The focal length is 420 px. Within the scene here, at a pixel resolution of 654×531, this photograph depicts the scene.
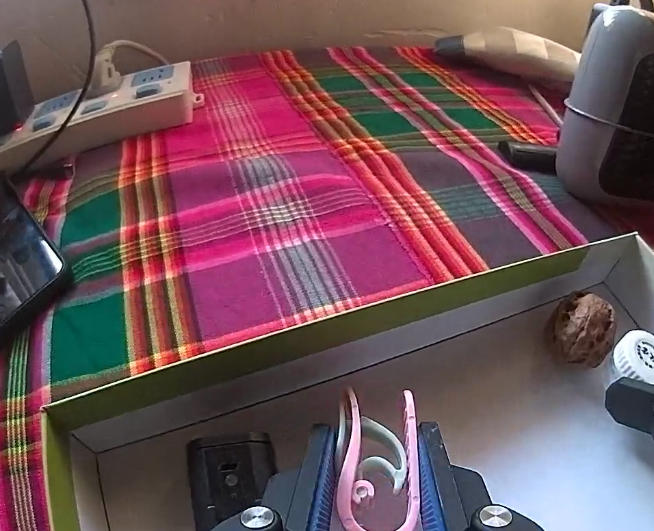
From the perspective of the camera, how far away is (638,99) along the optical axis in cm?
17.0

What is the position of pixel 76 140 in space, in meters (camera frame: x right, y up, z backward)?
(-0.174, 0.092, -0.248)

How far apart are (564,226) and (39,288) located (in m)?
0.271

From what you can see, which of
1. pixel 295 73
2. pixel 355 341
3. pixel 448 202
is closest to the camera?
pixel 355 341

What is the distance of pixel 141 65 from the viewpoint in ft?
1.107

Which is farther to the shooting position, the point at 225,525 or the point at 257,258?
the point at 257,258

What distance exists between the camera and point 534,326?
158 mm

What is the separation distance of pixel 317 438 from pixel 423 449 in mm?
28

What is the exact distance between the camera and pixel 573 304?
14.1 centimetres

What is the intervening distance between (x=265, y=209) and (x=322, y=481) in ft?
0.469

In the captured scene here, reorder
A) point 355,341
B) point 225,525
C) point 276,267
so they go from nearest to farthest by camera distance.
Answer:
point 225,525 < point 355,341 < point 276,267

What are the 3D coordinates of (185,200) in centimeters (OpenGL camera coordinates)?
(-7.3, 3.5, -20.9)

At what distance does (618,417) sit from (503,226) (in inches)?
4.60

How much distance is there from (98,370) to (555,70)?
0.442 meters

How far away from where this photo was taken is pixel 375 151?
248 mm

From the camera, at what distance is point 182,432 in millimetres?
125

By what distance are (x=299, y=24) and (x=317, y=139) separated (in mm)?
235

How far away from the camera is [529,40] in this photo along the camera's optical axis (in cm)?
34.8

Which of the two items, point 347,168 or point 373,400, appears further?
point 347,168

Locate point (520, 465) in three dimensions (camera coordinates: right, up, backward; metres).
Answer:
(0.064, -0.066, -0.118)

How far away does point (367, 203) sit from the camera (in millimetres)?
211

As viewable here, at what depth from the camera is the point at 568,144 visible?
0.214m

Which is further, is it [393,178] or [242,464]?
[393,178]
